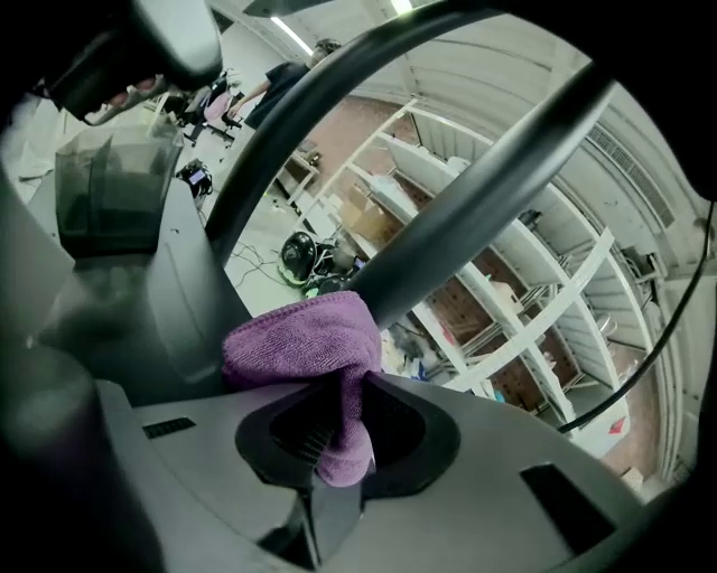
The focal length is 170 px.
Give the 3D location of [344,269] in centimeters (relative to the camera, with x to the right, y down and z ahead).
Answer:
(-9.7, -17.5, 157.9)

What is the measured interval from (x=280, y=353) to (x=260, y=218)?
1.964m

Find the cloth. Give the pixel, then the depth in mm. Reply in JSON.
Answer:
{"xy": [303, 343], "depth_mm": 88}

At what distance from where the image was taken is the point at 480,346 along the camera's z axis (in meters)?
1.260

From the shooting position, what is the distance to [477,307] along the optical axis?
1357 mm

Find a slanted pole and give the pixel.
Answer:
[471, 191]

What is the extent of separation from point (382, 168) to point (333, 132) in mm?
1422

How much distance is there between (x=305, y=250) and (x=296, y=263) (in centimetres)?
11.3

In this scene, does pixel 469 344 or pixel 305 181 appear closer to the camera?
pixel 469 344

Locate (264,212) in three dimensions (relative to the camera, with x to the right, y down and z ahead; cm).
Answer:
(-106.4, -90.0, 178.0)

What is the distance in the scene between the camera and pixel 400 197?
1.199 metres

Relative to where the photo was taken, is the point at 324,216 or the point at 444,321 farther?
the point at 324,216

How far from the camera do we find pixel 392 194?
117.3cm

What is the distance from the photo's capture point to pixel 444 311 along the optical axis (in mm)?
1513

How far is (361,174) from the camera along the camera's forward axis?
1303 millimetres

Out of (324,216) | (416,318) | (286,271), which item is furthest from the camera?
(324,216)

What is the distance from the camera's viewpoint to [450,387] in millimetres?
891

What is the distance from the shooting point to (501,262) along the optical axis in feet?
4.132

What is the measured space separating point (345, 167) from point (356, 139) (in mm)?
1335
